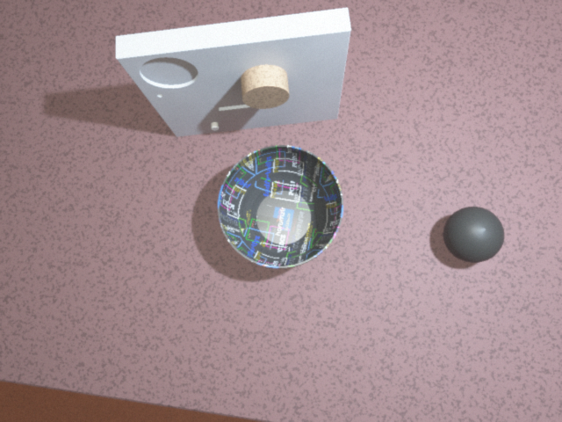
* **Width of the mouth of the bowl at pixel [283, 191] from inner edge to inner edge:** 12.0 cm
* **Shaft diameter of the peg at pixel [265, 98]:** 4.3 cm
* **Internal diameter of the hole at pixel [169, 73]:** 5.0 cm
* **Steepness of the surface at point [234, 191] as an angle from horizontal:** 68 degrees
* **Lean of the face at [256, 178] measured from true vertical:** 35 degrees
